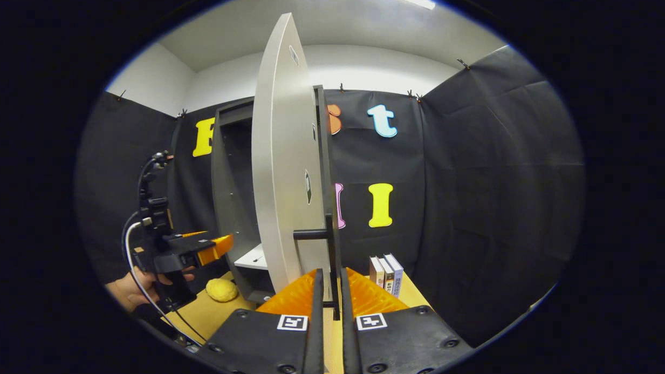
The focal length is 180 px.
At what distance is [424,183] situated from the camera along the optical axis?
20.48 inches

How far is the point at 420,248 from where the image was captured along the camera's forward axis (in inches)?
20.15

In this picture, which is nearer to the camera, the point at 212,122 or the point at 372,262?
the point at 372,262

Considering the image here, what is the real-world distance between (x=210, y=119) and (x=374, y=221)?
696 mm

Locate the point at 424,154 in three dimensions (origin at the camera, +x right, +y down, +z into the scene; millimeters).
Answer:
(313, -127, 523)

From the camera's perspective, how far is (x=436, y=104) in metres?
0.42

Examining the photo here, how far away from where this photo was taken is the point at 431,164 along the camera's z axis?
487mm

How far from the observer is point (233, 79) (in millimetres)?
538

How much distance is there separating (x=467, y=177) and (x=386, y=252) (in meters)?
0.36

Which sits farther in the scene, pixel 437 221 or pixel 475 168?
pixel 437 221

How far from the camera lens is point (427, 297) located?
1.343 ft

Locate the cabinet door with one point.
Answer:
[283, 171]

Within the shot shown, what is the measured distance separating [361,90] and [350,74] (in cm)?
14.0

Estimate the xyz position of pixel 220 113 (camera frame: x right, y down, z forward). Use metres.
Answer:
(-0.211, -0.162, 0.251)

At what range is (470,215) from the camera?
1.029ft

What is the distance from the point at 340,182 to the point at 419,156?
28.8 cm

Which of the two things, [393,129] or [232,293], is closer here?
[232,293]

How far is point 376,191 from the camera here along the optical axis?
1.681 ft
